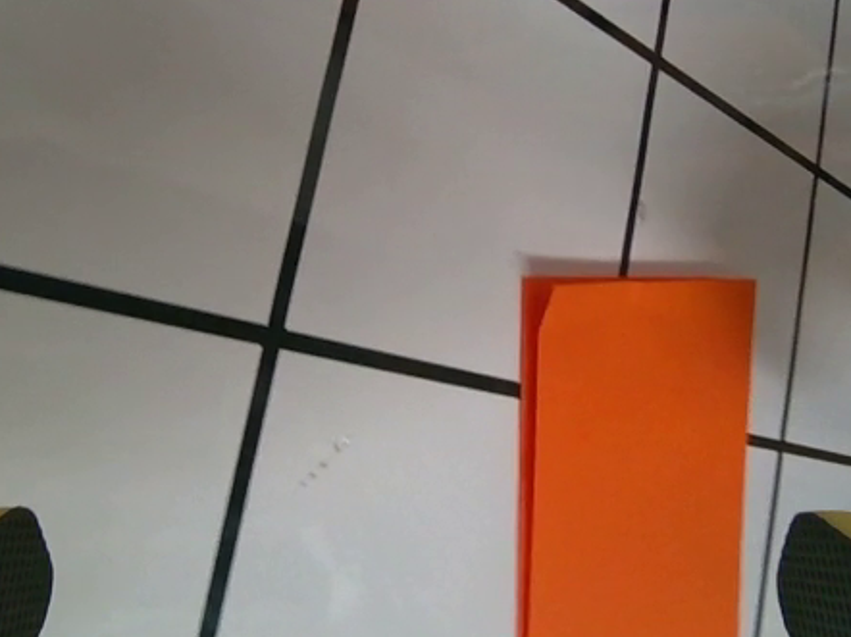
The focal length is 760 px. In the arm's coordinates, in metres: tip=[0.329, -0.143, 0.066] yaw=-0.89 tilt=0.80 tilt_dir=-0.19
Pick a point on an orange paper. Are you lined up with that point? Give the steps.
Orange paper: pixel (634, 364)
Where the gripper would land if lowered straight down: (215, 460)
Offset right in the picture ≈ 0.122 m
Offset up in the picture ≈ 0.009 m
Picture right, in the arm's axes = (cos(yaw), sin(yaw)) = (cos(-0.89), sin(-0.89)) = (0.629, -0.777)
Picture up, in the arm's axes = (-sin(yaw), cos(yaw)) = (0.777, 0.629)
Move = offset right · picture right + offset up · picture up = 0.122 · (0.629, -0.777) + 0.009 · (0.777, 0.629) = (0.084, -0.089) m
Target = tip + move = (0.329, -0.143) + (0.084, -0.089) = (0.413, -0.232) m
Length of the move = √(0.084² + (-0.089)²) = 0.122 m
Lined up (within 0.02 m)? 0.122 ≥ 0.02, so no
